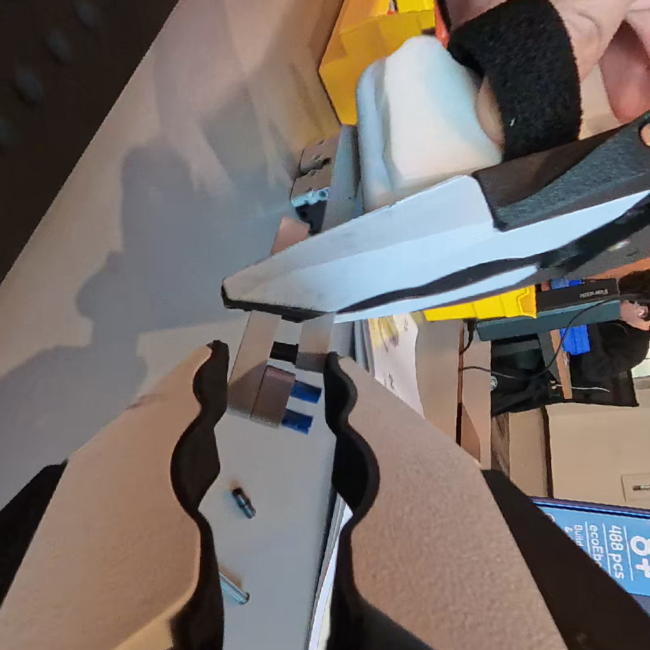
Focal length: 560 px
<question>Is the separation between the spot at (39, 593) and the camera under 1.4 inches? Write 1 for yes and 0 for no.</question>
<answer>0</answer>
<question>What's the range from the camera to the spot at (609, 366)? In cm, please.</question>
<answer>Approx. 292.7 centimetres</answer>
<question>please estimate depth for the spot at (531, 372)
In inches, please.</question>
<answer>Approx. 112.5 inches</answer>
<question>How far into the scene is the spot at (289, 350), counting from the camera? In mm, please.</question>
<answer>Approx. 148 millimetres</answer>
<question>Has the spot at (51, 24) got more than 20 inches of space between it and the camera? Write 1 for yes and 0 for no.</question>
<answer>0</answer>
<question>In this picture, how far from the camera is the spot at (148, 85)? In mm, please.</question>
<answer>Approx. 249 millimetres</answer>
